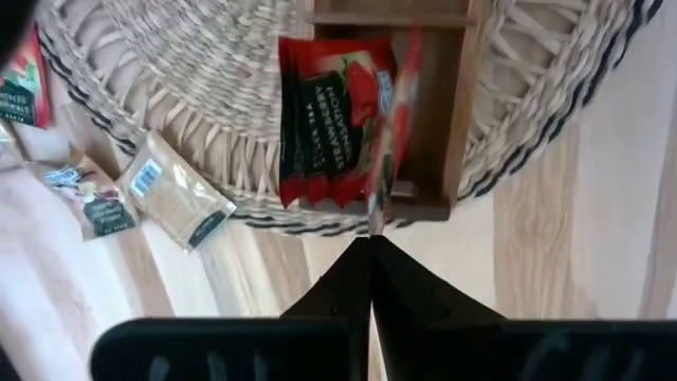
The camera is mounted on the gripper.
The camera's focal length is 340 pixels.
Query: what's the real distance point column 384, row 50 to point column 618, row 247
A rough figure will do.
Result: Approximately 0.19 meters
Query: what's the real distance point column 474, row 167 to point column 222, row 33
A rough figure will do.
Result: Approximately 0.17 meters
Query: what's the real distance point column 235, row 98 to point column 223, row 267
A rough figure will do.
Result: Approximately 0.13 meters
